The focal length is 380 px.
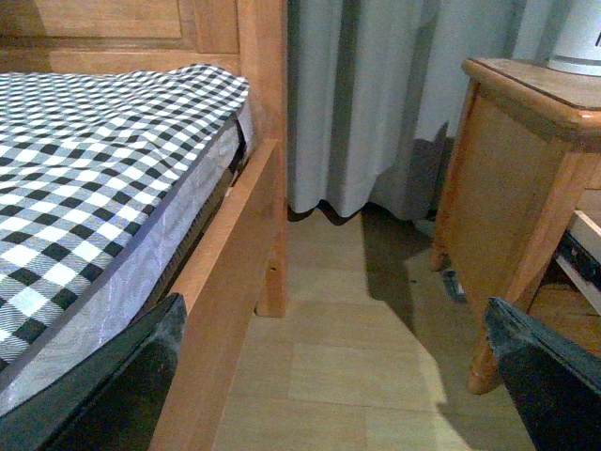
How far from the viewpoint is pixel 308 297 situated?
2.810ft

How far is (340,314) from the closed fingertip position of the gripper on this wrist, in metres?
0.733

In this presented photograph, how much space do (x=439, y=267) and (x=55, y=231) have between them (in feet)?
2.911

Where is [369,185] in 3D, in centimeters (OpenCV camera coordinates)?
(20.5, -13.4, 110.8)

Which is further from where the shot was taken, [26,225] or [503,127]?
[503,127]

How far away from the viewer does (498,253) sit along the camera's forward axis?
580 millimetres

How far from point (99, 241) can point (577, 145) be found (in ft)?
1.605

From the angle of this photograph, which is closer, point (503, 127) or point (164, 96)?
point (164, 96)

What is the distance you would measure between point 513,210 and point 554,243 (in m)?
0.074

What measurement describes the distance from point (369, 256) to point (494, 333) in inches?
35.57

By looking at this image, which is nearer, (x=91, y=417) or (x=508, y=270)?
(x=91, y=417)

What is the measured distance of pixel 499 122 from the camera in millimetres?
599

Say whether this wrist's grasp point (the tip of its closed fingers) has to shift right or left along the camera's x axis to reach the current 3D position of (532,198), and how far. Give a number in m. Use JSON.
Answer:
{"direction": "right", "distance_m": 0.297}

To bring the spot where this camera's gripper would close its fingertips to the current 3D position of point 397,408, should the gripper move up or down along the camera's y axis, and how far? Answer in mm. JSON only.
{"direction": "down", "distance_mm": 278}

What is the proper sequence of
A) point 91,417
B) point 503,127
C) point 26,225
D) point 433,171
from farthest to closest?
point 433,171, point 503,127, point 26,225, point 91,417

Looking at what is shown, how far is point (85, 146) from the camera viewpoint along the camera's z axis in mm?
286

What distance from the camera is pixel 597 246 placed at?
17.68 inches

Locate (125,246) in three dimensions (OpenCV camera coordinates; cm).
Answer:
(-10.4, 0.9, 22.1)

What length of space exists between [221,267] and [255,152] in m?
0.229

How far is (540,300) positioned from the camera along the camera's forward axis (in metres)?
0.561

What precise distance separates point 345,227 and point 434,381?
1.769ft

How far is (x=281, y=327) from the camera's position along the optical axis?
77.8cm

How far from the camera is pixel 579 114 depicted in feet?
1.327

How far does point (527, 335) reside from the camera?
8.4 cm

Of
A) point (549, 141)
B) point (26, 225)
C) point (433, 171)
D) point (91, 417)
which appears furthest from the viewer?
point (433, 171)

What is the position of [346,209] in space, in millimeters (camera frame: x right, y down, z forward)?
(137, -64, 1099)

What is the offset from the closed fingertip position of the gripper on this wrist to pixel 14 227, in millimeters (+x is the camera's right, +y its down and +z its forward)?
(-159, -23, 93)
